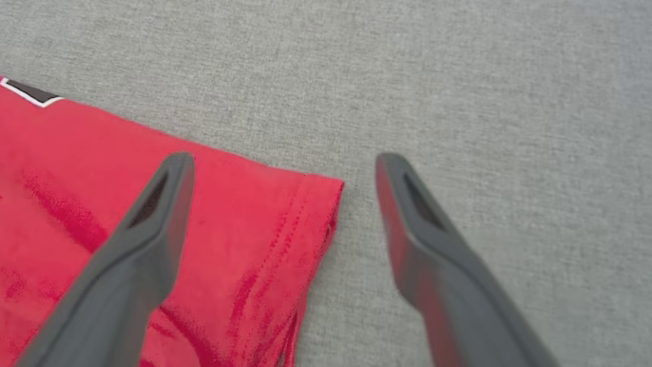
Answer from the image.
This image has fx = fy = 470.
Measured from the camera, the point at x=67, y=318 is 0.065 meters away.
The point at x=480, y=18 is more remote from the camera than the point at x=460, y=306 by 0.179 meters.
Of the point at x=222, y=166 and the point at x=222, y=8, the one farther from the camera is the point at x=222, y=8.
